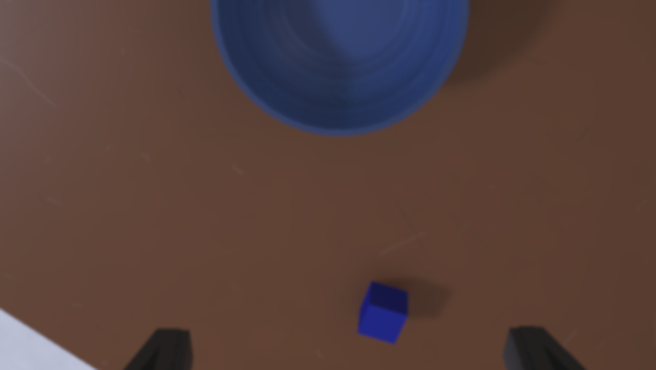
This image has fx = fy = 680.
**Which one is closer up, the block @ (383, 313) or the bowl @ (339, 22)? Tell me briefly.**
The bowl is nearer.

**Work out how far the spot at pixel (305, 202) is from the camera's viewpoint. Tell me briefly.**
356 mm.

**What's the distance from my viewpoint to the spot at pixel (28, 15)? Tell me briefly.**
Roughly 323 mm from the viewpoint.

**What distance is there between the block @ (383, 313) and the spot at pixel (247, 249)? Tell me briefly.**
My estimate is 82 mm.

